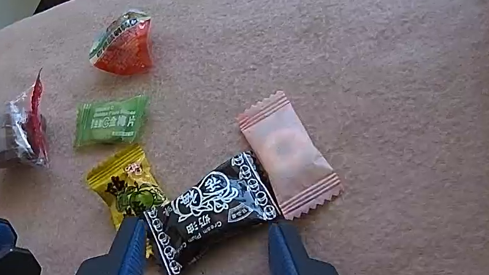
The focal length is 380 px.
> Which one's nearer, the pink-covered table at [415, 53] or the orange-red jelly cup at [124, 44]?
The pink-covered table.
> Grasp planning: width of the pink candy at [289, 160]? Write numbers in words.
Two centimetres.
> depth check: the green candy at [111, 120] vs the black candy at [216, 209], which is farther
The green candy.
